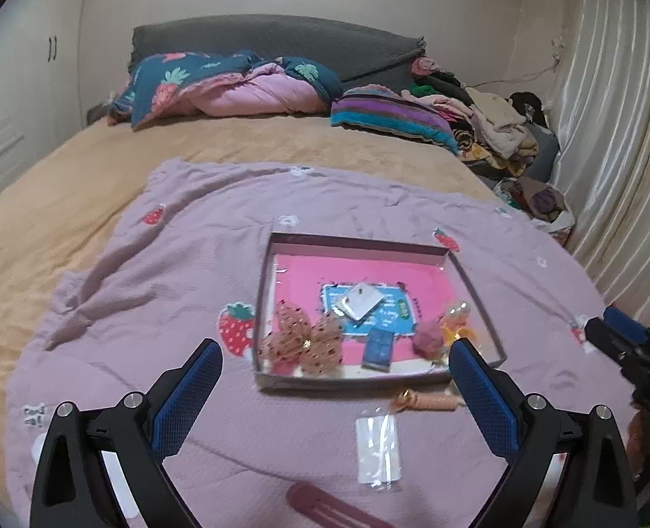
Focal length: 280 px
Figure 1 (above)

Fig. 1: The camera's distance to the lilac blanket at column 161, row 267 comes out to 34.4 cm.
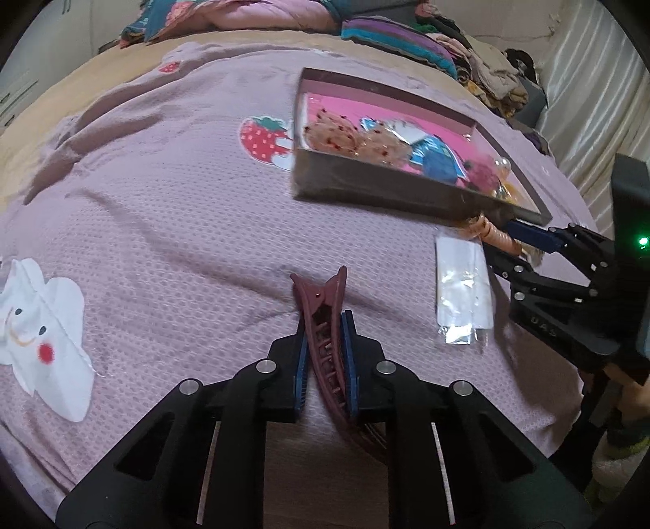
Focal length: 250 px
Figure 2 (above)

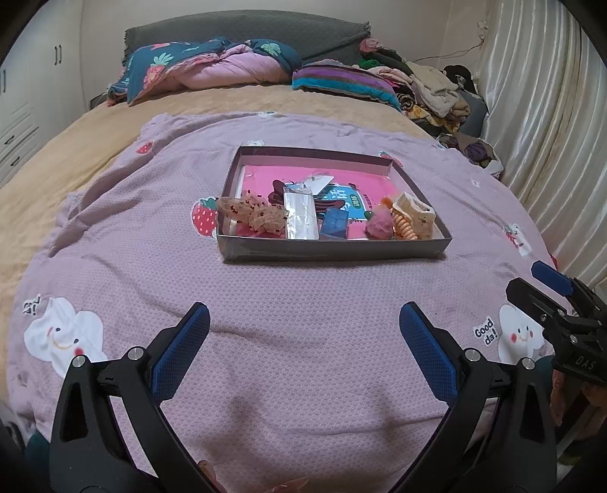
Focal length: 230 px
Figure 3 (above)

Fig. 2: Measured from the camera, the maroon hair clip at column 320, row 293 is 12.1 cm away.
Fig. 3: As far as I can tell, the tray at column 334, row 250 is 25.5 cm from the camera.
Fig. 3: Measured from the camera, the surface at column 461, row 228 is 35.3 cm away.
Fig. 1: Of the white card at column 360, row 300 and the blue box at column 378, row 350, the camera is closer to the blue box.
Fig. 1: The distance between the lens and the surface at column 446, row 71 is 155.7 cm.
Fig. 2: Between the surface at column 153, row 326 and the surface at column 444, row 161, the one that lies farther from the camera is the surface at column 444, row 161.
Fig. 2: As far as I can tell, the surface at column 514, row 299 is 11.7 cm from the camera.
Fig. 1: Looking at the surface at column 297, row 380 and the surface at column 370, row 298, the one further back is the surface at column 370, row 298.
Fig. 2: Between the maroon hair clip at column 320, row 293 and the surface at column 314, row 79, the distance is 30.2 cm.
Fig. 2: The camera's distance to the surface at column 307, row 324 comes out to 10.5 cm.
